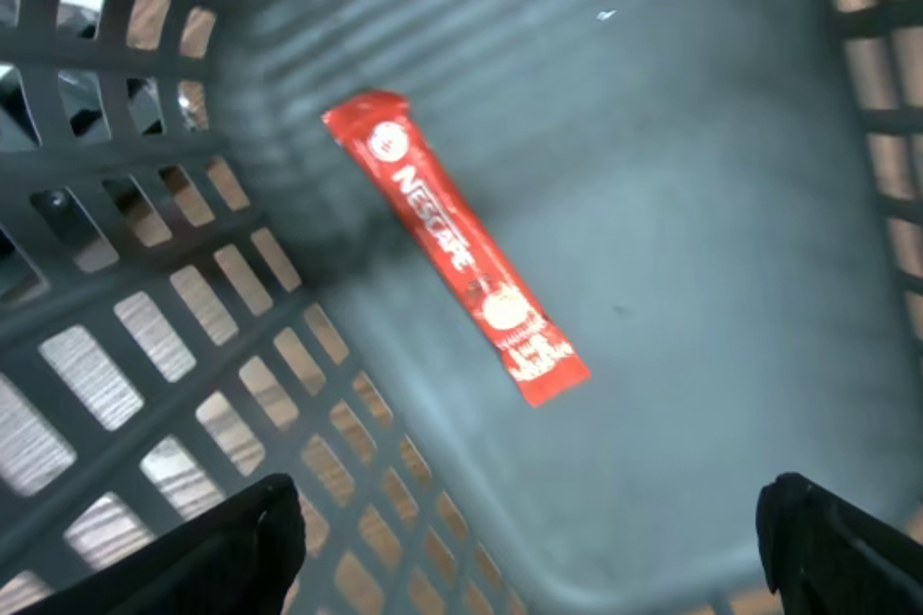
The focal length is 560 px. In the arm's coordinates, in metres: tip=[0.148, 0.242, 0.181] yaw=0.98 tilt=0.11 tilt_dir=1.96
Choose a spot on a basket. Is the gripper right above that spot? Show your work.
Basket: at (129, 342)
Going straight down, the gripper lands at: (514, 256)
Offset right in the image ≈ -0.104 m
Offset up in the image ≈ 0.004 m
Image right, in the arm's axes = (cos(yaw), sin(yaw)) = (cos(0.98), sin(0.98)) = (0.557, 0.830)
Image up, in the arm's axes = (-sin(yaw), cos(yaw)) = (-0.830, 0.557)
Move = offset right * image right + offset up * image up = -0.104 * (0.557, 0.830) + 0.004 * (-0.830, 0.557) = (-0.061, -0.084) m
Target = tip + move = (0.148, 0.242) + (-0.061, -0.084) = (0.087, 0.158) m
Distance to move = sqrt((-0.061)^2 + (-0.084)^2) = 0.104 m
Lined up (within 0.02 m)? 0.104 >= 0.02, so no
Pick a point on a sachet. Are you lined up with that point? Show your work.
Sachet: at (455, 245)
Going straight down, the gripper lands at: (514, 256)
Offset right in the image ≈ -0.026 m
Offset up in the image ≈ 0.006 m
Image right, in the arm's axes = (cos(yaw), sin(yaw)) = (cos(0.98), sin(0.98)) = (0.557, 0.830)
Image up, in the arm's axes = (-sin(yaw), cos(yaw)) = (-0.830, 0.557)
Move = offset right * image right + offset up * image up = -0.026 * (0.557, 0.830) + 0.006 * (-0.830, 0.557) = (-0.019, -0.018) m
Target = tip + move = (0.148, 0.242) + (-0.019, -0.018) = (0.129, 0.224) m
Distance to move = sqrt((-0.019)^2 + (-0.018)^2) = 0.026 m
Lined up (within 0.02 m)? 0.026 >= 0.02, so no
